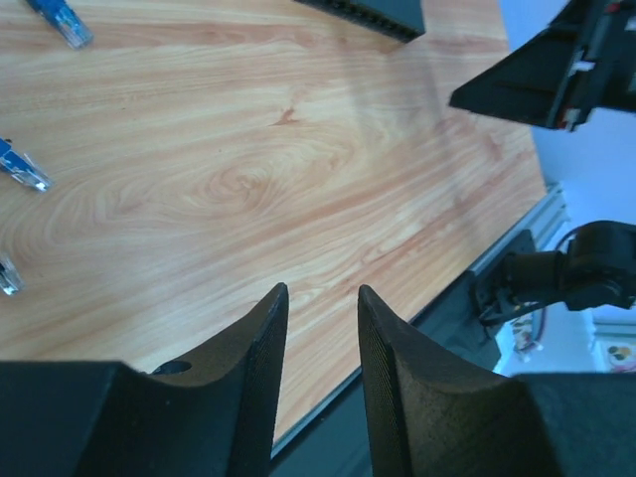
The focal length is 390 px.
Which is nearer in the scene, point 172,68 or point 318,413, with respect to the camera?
point 172,68

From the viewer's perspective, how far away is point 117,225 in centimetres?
20.5

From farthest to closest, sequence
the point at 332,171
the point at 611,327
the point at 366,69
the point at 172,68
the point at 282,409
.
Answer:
the point at 611,327
the point at 366,69
the point at 332,171
the point at 282,409
the point at 172,68

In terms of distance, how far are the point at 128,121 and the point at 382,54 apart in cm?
26.5

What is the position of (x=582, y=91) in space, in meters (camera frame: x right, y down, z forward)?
(0.185, -0.107, 0.274)

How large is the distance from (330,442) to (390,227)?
0.614 ft

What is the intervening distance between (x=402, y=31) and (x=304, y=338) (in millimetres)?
315

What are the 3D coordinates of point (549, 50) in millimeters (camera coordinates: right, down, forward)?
(156, -133, 267)

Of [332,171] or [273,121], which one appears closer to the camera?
[273,121]

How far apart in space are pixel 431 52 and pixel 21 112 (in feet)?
1.352

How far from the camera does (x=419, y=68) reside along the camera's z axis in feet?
1.401

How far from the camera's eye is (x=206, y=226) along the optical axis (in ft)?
0.781

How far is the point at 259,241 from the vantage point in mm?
263

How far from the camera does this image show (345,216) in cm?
32.2

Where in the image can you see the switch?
(383, 12)

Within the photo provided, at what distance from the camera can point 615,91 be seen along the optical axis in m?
0.278

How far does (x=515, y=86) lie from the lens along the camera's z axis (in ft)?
0.933

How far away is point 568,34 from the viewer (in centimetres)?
25.7
